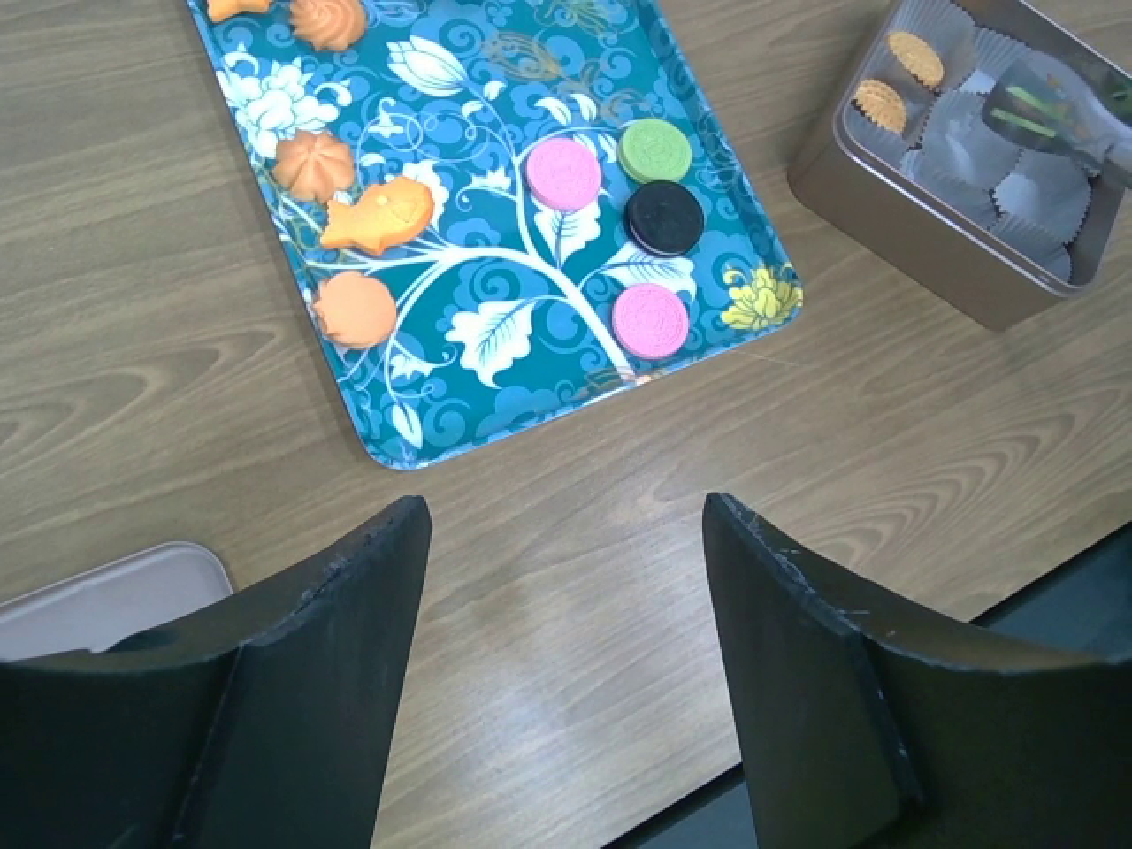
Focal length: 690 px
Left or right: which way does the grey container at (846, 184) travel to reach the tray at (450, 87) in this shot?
left
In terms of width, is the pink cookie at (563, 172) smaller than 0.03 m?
No
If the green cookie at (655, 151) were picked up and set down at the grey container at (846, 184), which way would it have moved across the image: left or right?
right
